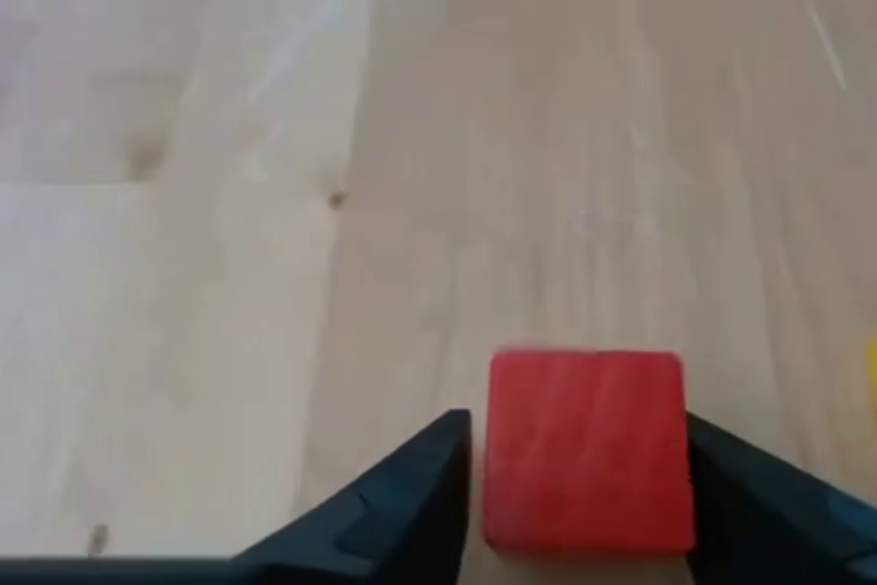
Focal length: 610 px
Tell me if the red cube at <588, 494> is wider than 2 inches. Return a boolean.
Answer:
false
From this vantage point, how far off is the red cube at <588, 494> (inches)?
Answer:
3.4
